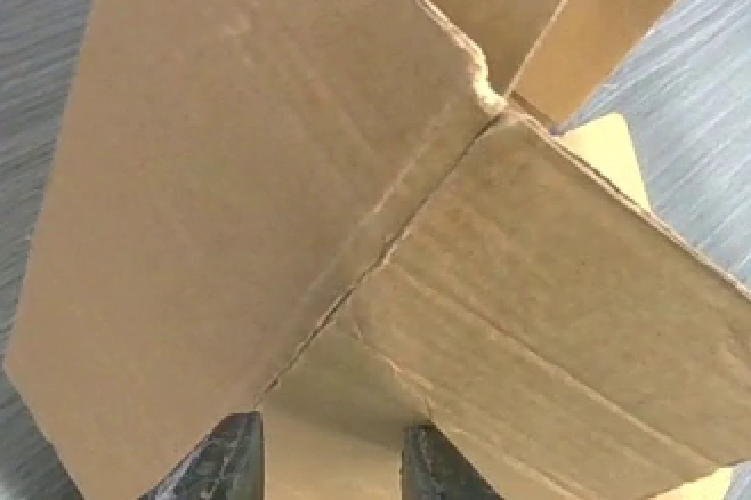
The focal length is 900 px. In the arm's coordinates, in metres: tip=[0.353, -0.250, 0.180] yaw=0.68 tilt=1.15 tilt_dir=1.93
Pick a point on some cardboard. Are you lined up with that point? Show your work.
Cardboard: pixel (318, 218)
Where the gripper would land if it went straight down: (317, 427)
Gap right in the picture ≈ -0.017 m
Gap up in the picture ≈ 0.028 m
Picture right, in the arm's axes = (cos(yaw), sin(yaw)) = (cos(0.68), sin(0.68)) = (0.778, 0.629)
Picture up, in the arm's axes = (-sin(yaw), cos(yaw)) = (-0.629, 0.778)
Move = gap right * picture right + gap up * picture up = -0.017 * (0.778, 0.629) + 0.028 * (-0.629, 0.778) = (-0.031, 0.011) m
Goal = tip + move = (0.353, -0.250) + (-0.031, 0.011) = (0.322, -0.239) m
Distance to move = sqrt((-0.031)^2 + 0.011^2) = 0.033 m
Lined up (within 0.02 m)? 0.033 >= 0.02, so no
